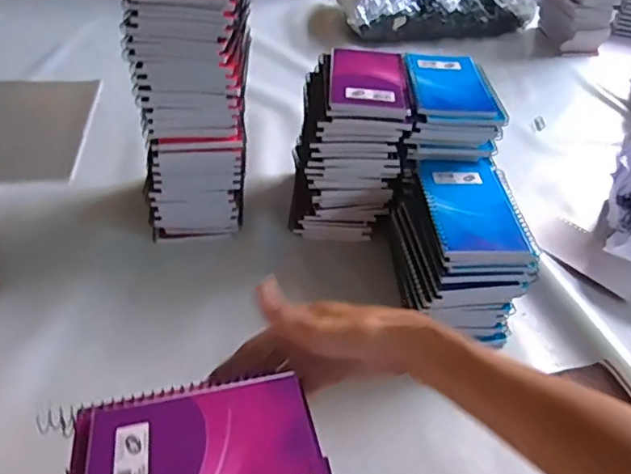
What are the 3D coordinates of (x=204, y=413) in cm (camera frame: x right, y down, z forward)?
(-7.0, 11.1, 37.4)

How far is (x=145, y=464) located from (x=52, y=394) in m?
0.20

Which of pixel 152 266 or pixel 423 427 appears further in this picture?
pixel 152 266

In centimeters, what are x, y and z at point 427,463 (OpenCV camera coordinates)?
(9.2, 18.0, 46.7)

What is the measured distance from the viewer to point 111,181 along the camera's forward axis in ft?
2.39

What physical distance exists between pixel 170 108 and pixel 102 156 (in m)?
0.27

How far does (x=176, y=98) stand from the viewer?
530 millimetres

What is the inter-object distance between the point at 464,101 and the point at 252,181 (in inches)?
11.40

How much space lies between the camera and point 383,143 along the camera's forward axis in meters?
0.57

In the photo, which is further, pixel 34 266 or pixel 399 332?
pixel 34 266

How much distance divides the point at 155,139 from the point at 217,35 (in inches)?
4.88

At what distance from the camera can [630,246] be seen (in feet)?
1.92

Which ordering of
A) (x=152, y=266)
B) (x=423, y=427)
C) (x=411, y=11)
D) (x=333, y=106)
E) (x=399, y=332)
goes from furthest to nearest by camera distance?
(x=411, y=11), (x=152, y=266), (x=333, y=106), (x=423, y=427), (x=399, y=332)

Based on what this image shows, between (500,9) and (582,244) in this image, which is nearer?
(582,244)

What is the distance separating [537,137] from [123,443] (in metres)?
0.72

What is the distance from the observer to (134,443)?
35.9cm

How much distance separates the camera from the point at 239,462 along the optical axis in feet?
1.14

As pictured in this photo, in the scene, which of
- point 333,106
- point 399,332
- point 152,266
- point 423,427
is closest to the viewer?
point 399,332

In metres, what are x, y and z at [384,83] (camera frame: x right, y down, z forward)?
(0.073, -0.164, 0.574)

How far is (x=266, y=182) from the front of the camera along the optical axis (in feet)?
2.37

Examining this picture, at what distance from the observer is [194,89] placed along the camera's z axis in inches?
20.67

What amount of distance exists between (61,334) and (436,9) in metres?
0.88

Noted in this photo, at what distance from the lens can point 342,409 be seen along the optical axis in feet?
1.60
